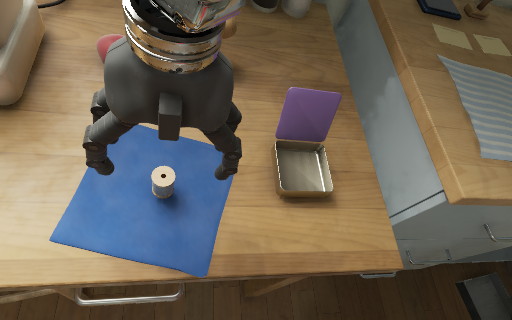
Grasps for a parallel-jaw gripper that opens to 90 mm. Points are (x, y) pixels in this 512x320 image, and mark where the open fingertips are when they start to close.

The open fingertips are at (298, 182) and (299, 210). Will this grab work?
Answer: Yes

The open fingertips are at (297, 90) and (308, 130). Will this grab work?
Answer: Yes

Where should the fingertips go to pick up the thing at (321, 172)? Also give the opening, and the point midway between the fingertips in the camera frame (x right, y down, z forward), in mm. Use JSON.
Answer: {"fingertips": [[309, 158], [332, 157]], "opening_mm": 46, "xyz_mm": [113, -3, 534]}

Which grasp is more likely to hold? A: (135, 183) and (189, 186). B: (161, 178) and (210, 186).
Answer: A

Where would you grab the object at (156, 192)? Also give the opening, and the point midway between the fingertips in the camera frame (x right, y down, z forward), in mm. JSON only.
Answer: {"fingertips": [[143, 185], [181, 185]], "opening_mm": 51, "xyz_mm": [-129, 36, 424]}

